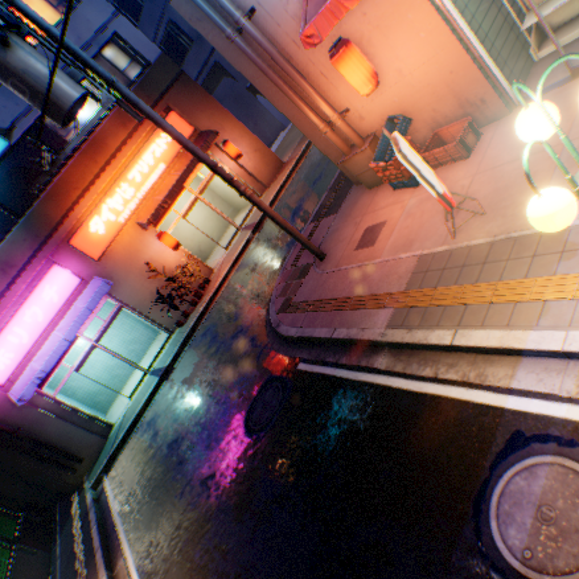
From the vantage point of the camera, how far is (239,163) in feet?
64.8

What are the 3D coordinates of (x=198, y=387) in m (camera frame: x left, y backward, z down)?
(2.62, -12.33, 2.90)

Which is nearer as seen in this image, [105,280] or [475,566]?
[475,566]

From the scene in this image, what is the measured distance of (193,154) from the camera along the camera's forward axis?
882 centimetres

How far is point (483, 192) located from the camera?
21.7ft

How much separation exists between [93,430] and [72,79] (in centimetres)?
1304

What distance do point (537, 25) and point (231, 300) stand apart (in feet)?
36.1

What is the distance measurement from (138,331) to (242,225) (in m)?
7.03

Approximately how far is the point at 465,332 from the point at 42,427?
51.5 ft

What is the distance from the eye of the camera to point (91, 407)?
19.1 m

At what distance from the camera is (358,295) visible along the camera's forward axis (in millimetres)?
7761

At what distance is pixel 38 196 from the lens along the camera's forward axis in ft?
52.7

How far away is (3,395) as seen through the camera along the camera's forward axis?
14930 mm

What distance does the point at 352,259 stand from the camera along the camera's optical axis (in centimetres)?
886

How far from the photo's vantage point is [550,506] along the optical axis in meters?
3.45

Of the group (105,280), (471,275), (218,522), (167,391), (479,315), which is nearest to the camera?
(479,315)

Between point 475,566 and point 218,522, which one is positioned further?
point 218,522

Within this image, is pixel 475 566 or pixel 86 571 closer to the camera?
pixel 475 566

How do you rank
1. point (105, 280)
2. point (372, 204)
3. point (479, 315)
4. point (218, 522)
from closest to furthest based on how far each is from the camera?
point (479, 315) < point (218, 522) < point (372, 204) < point (105, 280)

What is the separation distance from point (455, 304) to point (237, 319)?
863 centimetres

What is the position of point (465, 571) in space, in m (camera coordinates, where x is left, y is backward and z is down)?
(-1.63, -3.67, 2.60)

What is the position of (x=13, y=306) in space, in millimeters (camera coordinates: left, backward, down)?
(9912, -15763, 648)

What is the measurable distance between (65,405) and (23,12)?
42.5 ft
